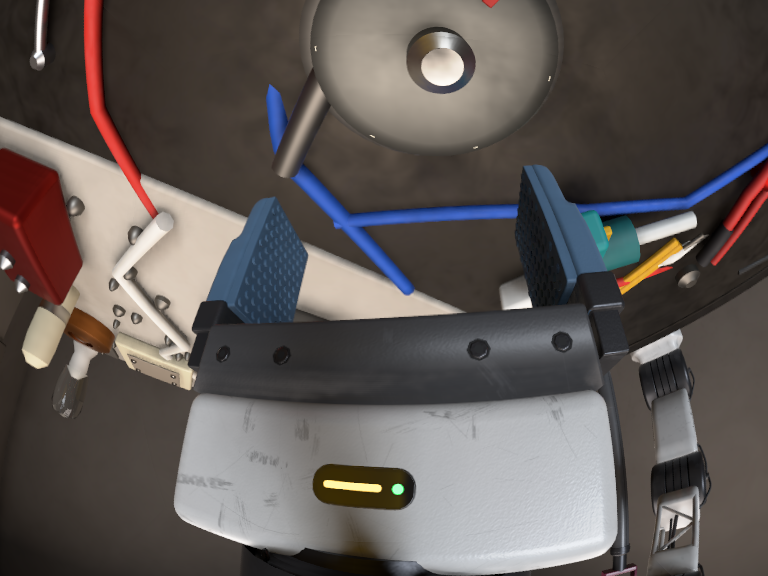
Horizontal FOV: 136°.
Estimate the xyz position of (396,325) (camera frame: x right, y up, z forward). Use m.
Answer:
(0.003, -0.008, 0.069)

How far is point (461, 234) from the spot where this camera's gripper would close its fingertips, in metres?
0.268

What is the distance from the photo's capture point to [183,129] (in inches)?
10.35

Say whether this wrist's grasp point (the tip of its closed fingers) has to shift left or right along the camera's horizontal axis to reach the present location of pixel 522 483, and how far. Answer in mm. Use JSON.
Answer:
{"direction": "right", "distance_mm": 17}

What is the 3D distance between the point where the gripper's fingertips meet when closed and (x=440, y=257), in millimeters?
297

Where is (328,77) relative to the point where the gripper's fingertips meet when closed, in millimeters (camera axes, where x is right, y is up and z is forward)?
(-47, 123, 71)

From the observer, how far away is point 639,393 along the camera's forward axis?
1648 mm

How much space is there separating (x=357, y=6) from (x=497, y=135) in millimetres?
146

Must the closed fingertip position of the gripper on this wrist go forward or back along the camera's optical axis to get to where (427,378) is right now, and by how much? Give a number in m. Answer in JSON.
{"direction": "back", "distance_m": 0.067}

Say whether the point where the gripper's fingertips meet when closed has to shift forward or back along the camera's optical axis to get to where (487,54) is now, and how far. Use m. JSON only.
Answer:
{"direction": "forward", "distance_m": 0.047}

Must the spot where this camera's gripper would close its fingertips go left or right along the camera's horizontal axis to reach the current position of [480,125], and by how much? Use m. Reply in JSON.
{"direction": "right", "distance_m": 0.068}

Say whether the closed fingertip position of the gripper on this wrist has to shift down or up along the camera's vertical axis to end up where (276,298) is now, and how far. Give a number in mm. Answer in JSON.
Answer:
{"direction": "down", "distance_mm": 34}

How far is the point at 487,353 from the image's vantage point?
0.061 meters

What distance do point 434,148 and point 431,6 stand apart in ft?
0.384

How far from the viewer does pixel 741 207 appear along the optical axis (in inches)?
9.08

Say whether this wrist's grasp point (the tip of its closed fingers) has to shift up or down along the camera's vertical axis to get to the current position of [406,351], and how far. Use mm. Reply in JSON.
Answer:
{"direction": "down", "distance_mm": 43}

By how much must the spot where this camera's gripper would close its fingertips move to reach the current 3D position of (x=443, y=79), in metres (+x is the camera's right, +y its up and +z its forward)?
(0.030, 0.099, 0.042)

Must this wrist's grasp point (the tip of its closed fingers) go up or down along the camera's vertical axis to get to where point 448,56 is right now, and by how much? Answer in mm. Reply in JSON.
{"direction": "up", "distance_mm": 108}

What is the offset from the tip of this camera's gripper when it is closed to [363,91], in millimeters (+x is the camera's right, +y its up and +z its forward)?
(-22, 114, 79)

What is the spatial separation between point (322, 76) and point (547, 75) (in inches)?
6.54
